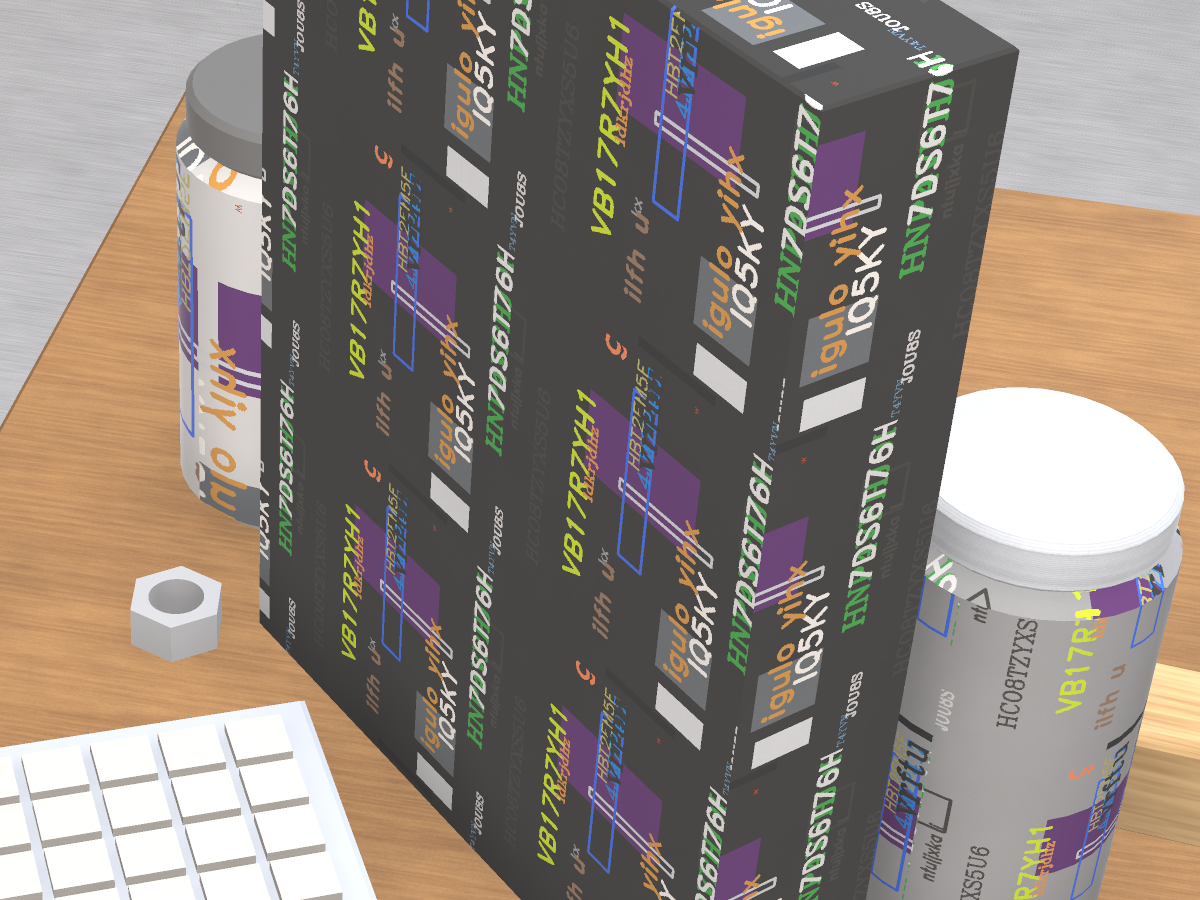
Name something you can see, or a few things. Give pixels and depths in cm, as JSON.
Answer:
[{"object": "jar", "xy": [1029, 651], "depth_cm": 69.9}]

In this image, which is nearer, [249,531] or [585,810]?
[585,810]

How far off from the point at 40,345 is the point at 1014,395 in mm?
1516

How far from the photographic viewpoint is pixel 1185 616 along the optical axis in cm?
90.2

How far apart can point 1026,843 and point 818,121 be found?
24.9 cm

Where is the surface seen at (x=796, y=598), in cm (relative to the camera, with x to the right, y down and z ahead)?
(4.5, 3.4, 64.7)

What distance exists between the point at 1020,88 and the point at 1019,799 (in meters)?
1.943

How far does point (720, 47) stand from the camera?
585 mm

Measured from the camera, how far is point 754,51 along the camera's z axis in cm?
58.1

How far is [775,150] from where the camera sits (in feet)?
1.906

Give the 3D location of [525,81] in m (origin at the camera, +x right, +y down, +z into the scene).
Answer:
(-0.017, -0.084, 0.650)

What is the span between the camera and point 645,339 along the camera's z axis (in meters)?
0.642

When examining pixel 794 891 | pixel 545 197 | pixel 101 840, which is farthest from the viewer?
pixel 101 840

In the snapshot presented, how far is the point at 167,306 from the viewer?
3.287 ft

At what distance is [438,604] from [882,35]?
0.781ft

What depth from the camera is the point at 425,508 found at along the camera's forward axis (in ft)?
2.472

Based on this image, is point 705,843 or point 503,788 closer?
point 705,843

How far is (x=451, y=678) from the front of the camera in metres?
0.771
